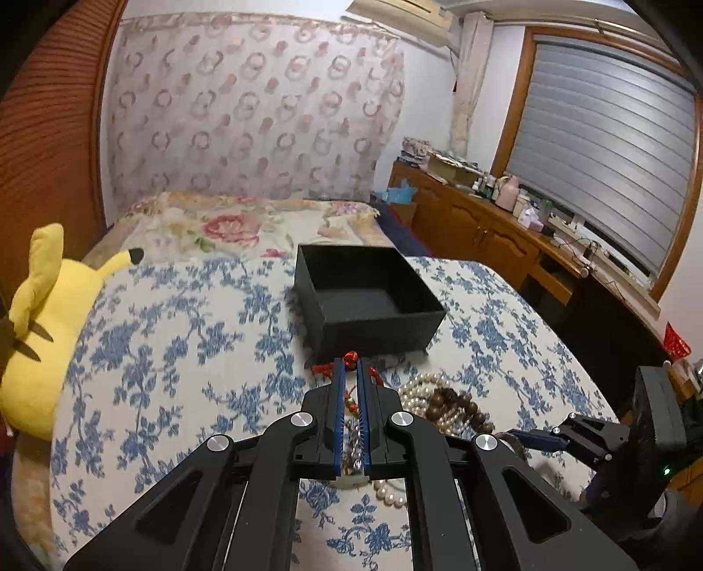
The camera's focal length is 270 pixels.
Input: Determine whether the open black box is located at a distance greater than 200 millimetres from the camera.
Output: yes
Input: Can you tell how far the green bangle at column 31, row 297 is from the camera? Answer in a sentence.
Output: I can't spot any green bangle.
Input: What depth does the camera see the spot at pixel column 507, row 428 at? Tell me briefly.
Output: Depth: 222 millimetres.
Input: The wooden cabinet at column 483, row 229 closer than 2000 millimetres to the lens?
Output: yes
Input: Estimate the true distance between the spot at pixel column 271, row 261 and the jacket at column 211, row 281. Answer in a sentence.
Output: I don't see the jacket anywhere in the frame.
